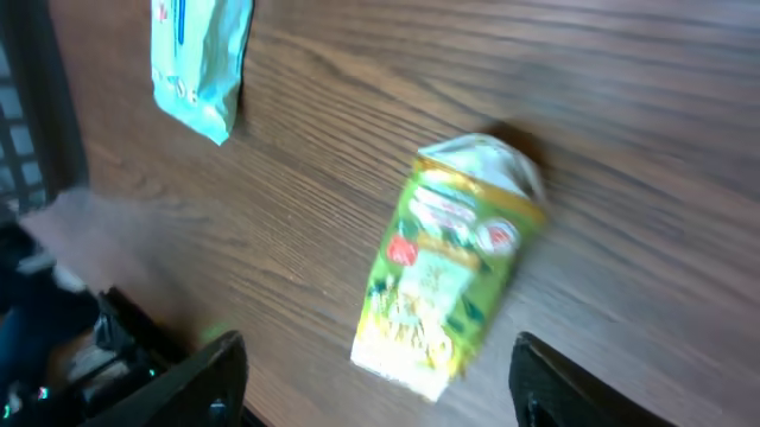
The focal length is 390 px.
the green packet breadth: 5.4 centimeters.
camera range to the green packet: 14.3 centimeters.
